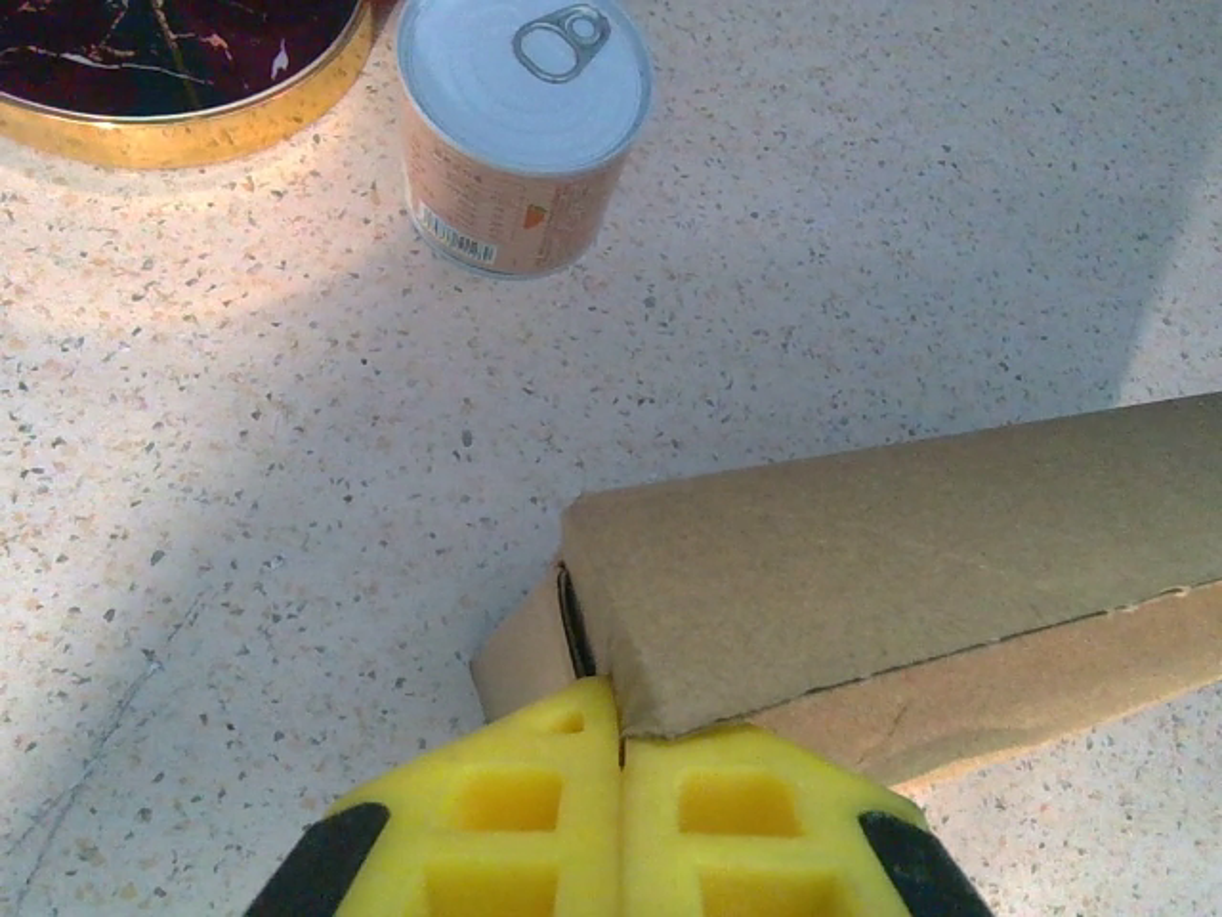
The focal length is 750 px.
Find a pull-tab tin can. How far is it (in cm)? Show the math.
Location: (520, 132)
Edge pixels: (405, 139), (636, 139)
Apparent size = 636 - 405 = 231 px
Physical size ≈ 6.7 cm
Depth = focal length × physical size / apparent size = 750 × 6.7 / 231 = 21.8 cm
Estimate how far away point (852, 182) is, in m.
0.31
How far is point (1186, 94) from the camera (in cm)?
39.0
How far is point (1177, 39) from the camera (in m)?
0.40
